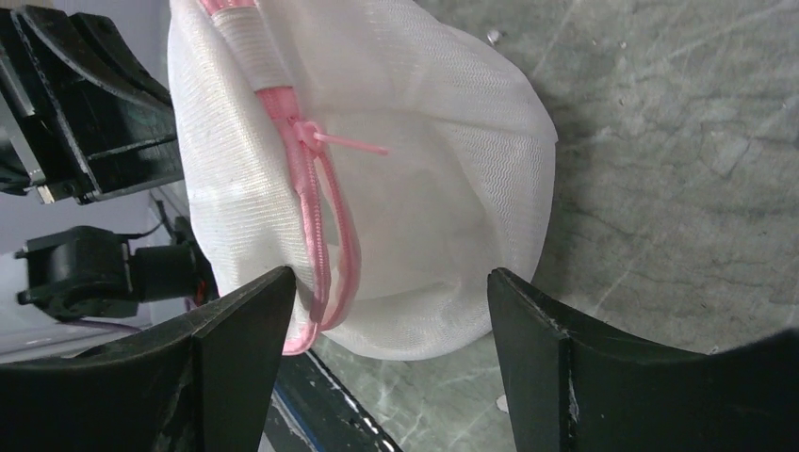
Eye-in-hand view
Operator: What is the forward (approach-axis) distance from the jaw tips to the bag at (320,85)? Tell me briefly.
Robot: Around 0.042 metres to go.
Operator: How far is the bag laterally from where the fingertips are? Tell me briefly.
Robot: For the bag: 0.023 metres left.
